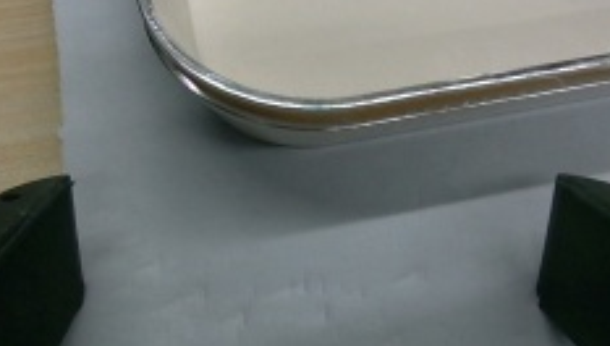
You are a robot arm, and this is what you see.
Prompt: For my depth test, please say which of the point at (x=147, y=87) and the metal-rimmed tray at (x=341, y=108) is the farther object.
Response: The point at (x=147, y=87).

Prompt: The point at (x=346, y=284) further away than the point at (x=569, y=1)?
Response: No.

Prompt: Say which is nearer to the lens: the point at (x=124, y=287) or the point at (x=305, y=27).
Response: The point at (x=124, y=287).

Prompt: Estimate depth: the point at (x=386, y=331).
Response: Approx. 3.9 inches.

Prompt: From the camera, how far is the point at (x=315, y=40)?
Response: Approx. 4.7 inches.

